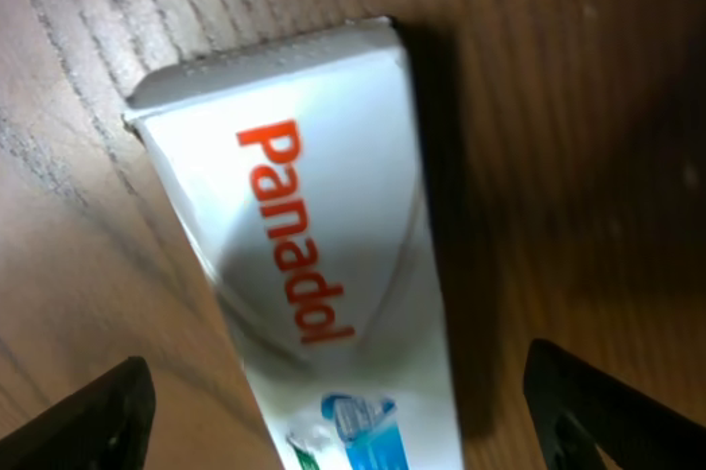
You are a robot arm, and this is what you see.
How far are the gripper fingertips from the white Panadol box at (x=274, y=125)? Roughly 5.7 centimetres.
